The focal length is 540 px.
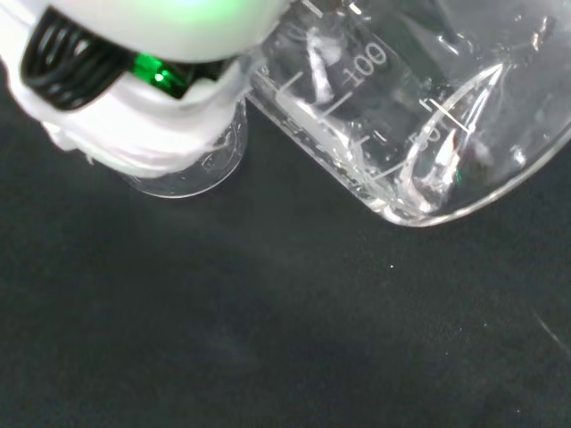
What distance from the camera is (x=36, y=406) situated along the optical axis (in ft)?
0.660

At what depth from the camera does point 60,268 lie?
0.224m

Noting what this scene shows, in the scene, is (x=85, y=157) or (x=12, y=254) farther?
(x=85, y=157)

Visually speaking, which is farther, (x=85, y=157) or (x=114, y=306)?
(x=85, y=157)

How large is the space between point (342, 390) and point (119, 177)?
0.132m

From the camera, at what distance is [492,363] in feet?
0.688

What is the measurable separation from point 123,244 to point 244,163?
63mm

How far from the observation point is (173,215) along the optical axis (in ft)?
0.772

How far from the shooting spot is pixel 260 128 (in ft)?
0.835

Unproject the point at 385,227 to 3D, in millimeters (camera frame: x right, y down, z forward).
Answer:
(42, 6, 234)

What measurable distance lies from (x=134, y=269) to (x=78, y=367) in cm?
4.2

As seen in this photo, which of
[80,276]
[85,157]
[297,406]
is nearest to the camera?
[297,406]

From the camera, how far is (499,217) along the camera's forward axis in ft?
0.775

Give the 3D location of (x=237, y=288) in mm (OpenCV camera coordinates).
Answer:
(-20, 30, 221)

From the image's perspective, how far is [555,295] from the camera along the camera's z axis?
221 mm

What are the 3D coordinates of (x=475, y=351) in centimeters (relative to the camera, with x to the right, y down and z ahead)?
(7.2, 5.3, 21.2)

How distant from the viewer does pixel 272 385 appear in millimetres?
205

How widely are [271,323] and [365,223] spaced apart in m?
0.059

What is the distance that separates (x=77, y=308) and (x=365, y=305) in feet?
0.375

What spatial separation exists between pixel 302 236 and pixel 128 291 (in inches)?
2.92

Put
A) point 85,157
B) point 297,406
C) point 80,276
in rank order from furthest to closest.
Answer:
point 85,157, point 80,276, point 297,406

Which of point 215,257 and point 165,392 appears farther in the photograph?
point 215,257

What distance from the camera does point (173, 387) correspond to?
0.204 metres
